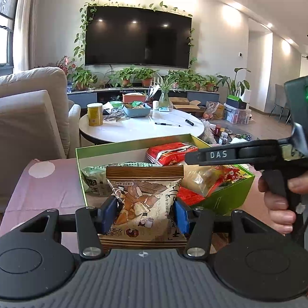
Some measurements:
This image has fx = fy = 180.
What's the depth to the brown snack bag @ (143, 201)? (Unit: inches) 5.6 in.
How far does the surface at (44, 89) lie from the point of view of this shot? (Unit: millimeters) 391 mm.
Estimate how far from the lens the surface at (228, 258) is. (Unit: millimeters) 53 mm.
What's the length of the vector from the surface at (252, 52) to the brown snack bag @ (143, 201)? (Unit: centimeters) 433.8 cm.
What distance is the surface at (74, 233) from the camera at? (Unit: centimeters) 22.0 cm.
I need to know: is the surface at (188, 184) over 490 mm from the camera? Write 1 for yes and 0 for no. 0
